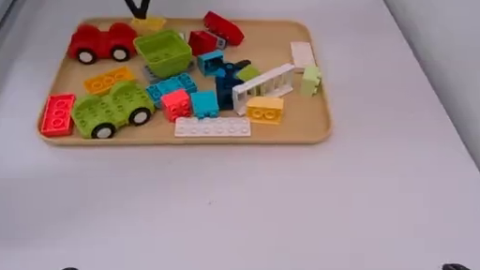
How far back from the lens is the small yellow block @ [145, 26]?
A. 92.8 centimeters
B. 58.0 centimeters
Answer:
B
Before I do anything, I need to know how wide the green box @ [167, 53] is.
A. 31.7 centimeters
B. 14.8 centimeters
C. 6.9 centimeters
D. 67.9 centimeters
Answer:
C
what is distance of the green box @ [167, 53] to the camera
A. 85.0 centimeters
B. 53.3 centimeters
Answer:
B
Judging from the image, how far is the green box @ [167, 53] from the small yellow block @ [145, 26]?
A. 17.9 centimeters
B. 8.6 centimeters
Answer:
B
